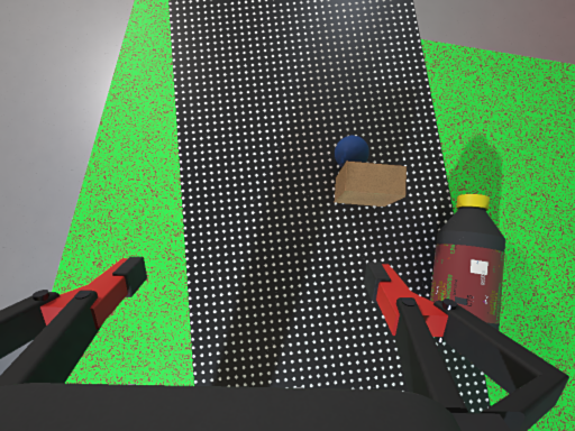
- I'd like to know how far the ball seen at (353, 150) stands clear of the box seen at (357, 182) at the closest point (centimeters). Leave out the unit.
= 0.6
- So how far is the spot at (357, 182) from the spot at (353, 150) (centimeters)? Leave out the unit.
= 5.0
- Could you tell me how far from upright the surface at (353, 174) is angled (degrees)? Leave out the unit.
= 90
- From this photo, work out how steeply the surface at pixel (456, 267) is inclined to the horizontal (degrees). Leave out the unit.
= 48
